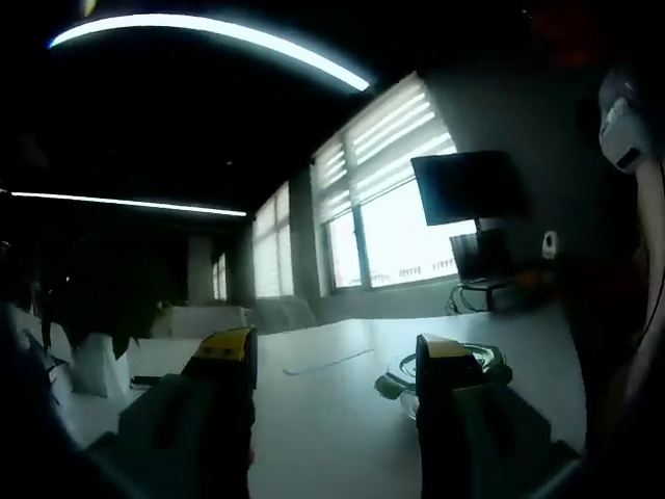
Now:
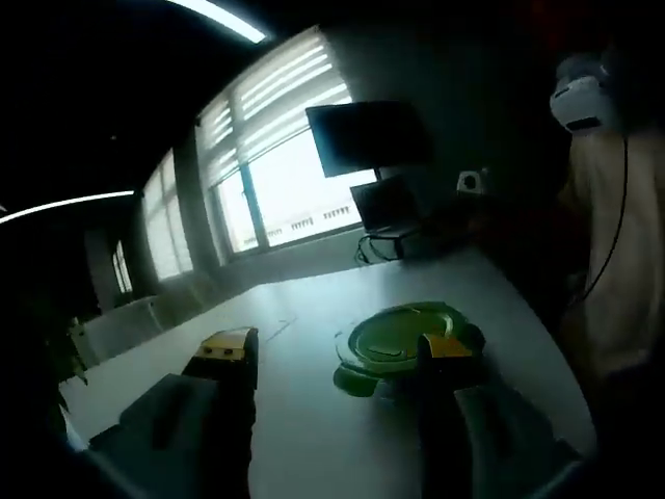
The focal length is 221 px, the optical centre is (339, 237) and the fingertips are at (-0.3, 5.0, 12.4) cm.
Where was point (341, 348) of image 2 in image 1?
[391, 366]
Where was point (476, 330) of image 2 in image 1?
[508, 369]
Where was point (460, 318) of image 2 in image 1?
[499, 358]
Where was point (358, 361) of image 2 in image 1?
[404, 376]
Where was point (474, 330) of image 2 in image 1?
[506, 368]
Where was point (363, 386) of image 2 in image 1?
[396, 392]
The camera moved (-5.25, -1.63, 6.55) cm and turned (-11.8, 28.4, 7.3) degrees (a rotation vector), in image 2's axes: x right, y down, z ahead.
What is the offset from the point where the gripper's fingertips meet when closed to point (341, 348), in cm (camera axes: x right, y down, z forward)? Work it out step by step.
Match in image 1: (391, 366)
Lens distortion: too large to triangulate
Depth by eye: about 24.5 cm
Right of the camera: about 0.3 cm
Down from the camera: about 13.6 cm
Offset = (right, down, depth) - fingertips = (0.3, 13.6, 24.5) - (-0.3, 5.0, 12.4) = (0.6, 8.6, 12.1) cm
Between the fingers? no
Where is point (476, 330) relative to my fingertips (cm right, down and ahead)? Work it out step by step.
Match in image 1: (508, 369)
Lens distortion: too large to triangulate
Depth by eye: about 19.8 cm
Right of the camera: about 15.6 cm
Down from the camera: about 10.5 cm
Offset = (right, down, depth) - fingertips = (15.6, 10.5, 19.8) - (-0.3, 5.0, 12.4) = (15.9, 5.5, 7.4) cm
Between the fingers? no
